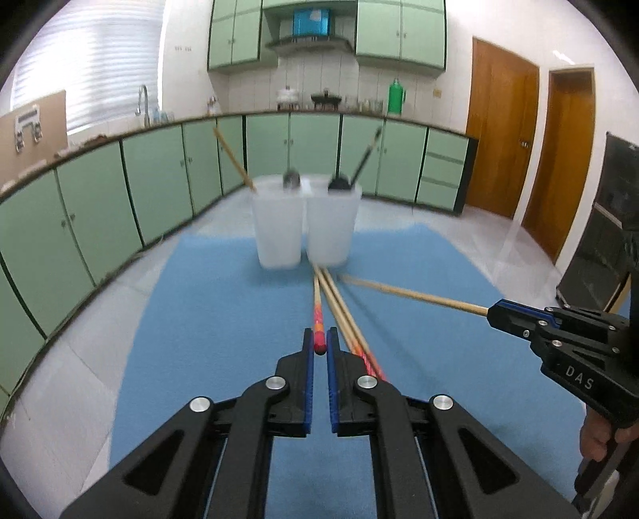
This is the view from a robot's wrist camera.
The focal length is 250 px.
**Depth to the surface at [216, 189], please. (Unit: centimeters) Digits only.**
185.9

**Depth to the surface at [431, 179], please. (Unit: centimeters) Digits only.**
186.6

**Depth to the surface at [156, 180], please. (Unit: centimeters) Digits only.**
120.9

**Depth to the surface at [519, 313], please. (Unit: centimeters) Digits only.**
13.0

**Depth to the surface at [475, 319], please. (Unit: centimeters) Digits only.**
29.8

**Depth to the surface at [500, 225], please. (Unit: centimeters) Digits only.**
202.7

